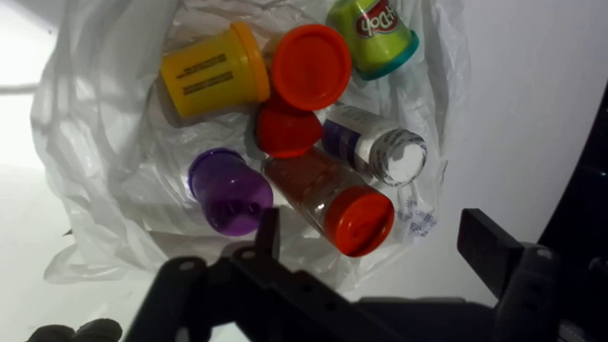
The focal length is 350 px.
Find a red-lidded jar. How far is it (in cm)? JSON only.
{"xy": [361, 221], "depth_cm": 20.1}
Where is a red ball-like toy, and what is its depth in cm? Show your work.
Pixel: (287, 133)
Edge pixels: (257, 116), (313, 144)
Size in pixels = sqrt((313 - 257)**2 + (144 - 116)**2) = 63 px
Actual size ~ 4.3 cm
Distance from the camera = focal length * actual size / size in pixels = 350 * 4.3 / 63 = 23.9 cm
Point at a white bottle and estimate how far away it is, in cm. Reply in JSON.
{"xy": [354, 137], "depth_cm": 25.0}
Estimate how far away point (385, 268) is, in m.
0.419
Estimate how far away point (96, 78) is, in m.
0.176
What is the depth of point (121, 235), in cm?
18.9
